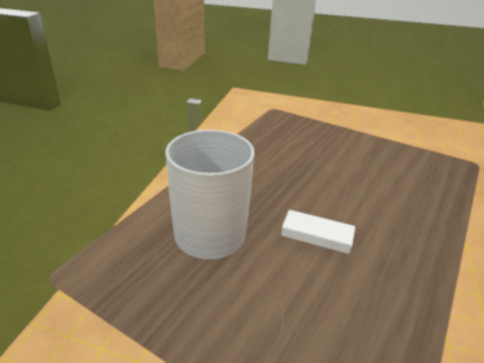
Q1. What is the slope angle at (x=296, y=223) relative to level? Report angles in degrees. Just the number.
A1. 0

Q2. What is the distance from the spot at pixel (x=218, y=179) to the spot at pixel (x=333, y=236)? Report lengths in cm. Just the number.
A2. 13.0

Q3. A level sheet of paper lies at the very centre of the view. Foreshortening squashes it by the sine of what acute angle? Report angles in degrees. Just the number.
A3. 35

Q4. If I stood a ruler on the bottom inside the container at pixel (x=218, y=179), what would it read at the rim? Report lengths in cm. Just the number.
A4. 8.8

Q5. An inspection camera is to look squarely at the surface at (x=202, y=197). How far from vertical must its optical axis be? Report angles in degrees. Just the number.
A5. 89

